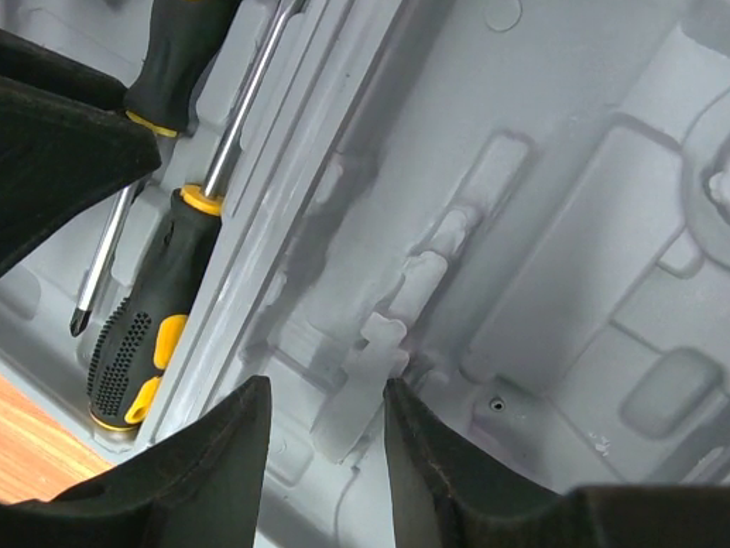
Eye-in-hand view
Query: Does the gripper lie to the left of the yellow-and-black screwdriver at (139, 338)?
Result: no
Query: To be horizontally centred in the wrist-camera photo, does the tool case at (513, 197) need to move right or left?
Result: left
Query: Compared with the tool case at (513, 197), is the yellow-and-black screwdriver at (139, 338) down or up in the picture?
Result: down
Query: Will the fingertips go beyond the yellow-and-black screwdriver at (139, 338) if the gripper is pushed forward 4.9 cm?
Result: yes
